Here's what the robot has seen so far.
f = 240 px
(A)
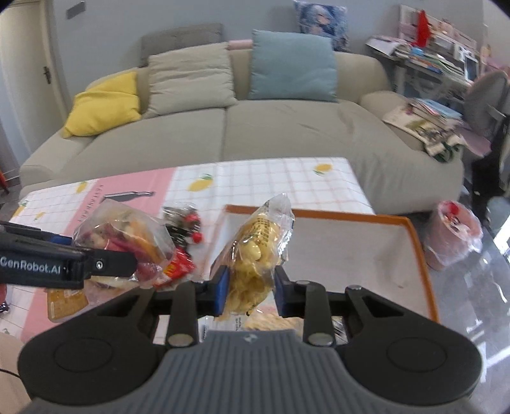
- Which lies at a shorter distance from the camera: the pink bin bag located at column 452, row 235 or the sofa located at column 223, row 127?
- the pink bin bag
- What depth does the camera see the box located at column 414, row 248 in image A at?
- 29.2 centimeters
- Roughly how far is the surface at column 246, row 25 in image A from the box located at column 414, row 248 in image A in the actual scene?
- 143.9 centimeters
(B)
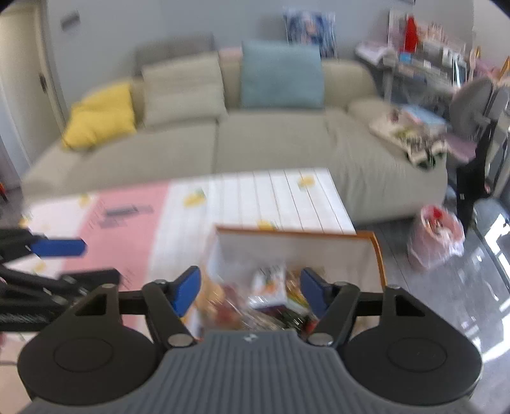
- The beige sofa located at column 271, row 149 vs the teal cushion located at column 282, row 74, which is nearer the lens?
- the beige sofa
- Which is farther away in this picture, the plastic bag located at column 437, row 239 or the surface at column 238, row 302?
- the plastic bag located at column 437, row 239
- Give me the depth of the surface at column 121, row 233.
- 59.1 centimeters
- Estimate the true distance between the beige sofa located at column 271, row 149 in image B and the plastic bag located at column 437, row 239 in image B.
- 72.8 centimeters
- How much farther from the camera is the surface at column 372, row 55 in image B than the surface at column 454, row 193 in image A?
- 30.3 centimeters
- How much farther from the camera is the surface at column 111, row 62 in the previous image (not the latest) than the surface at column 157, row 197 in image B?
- 44.1 centimeters
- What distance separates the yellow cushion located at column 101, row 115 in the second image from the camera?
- 103.0 centimeters
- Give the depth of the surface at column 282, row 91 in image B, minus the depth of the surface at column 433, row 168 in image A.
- 37.3 centimeters
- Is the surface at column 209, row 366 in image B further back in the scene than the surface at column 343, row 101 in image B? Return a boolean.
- false
